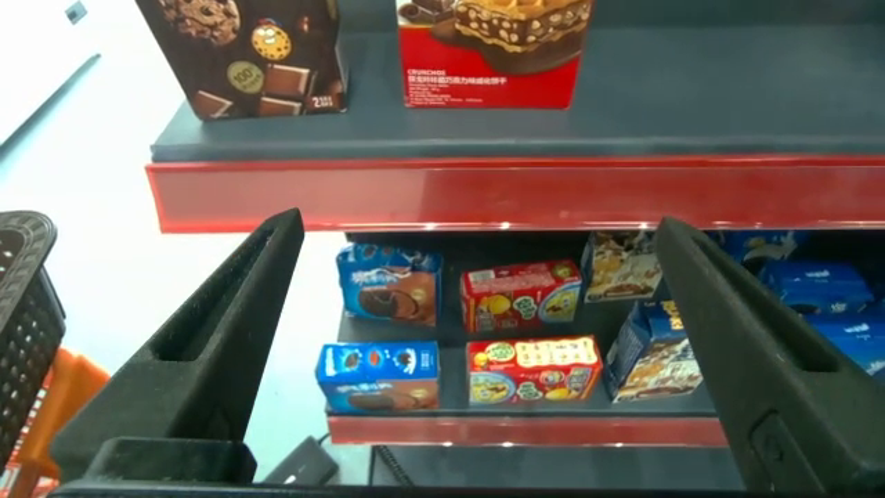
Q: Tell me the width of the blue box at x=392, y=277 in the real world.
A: 13.1 cm
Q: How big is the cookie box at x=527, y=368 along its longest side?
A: 14.8 cm
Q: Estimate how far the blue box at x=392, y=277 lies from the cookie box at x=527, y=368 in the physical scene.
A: 20.3 cm
